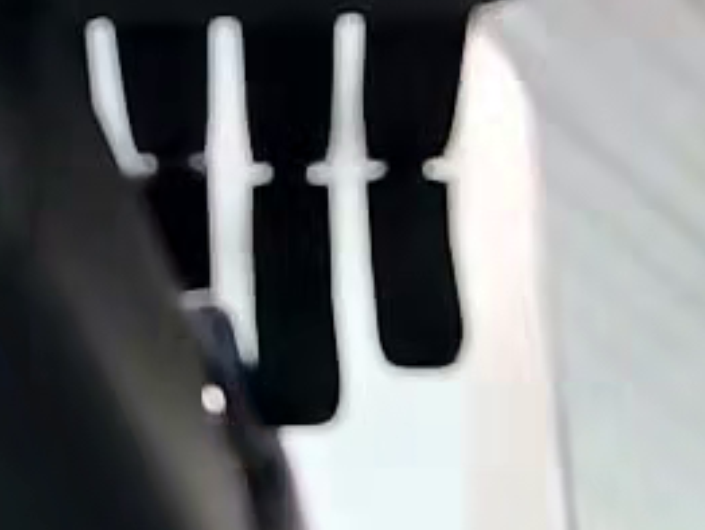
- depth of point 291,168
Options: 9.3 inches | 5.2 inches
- 5.2 inches
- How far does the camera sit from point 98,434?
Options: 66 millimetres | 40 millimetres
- 66 millimetres
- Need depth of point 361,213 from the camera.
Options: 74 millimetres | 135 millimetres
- 135 millimetres
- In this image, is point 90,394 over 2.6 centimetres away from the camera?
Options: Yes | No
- Yes
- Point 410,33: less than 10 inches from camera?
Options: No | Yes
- Yes
